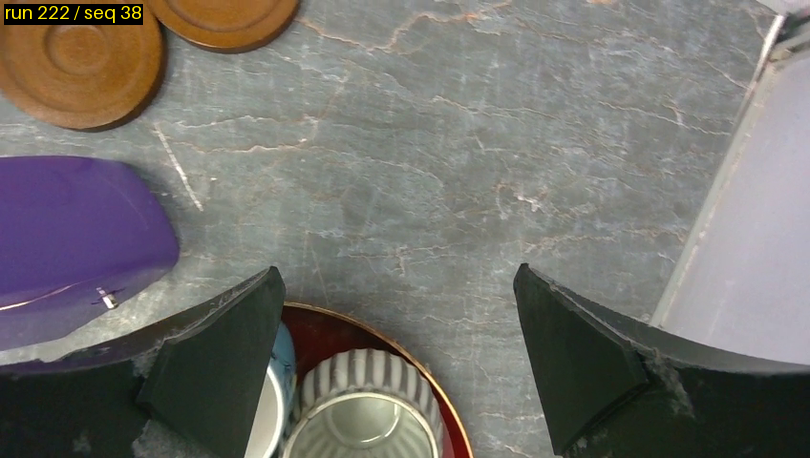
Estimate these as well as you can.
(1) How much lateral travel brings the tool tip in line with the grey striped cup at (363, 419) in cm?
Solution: Looks like 2.7 centimeters to the left.
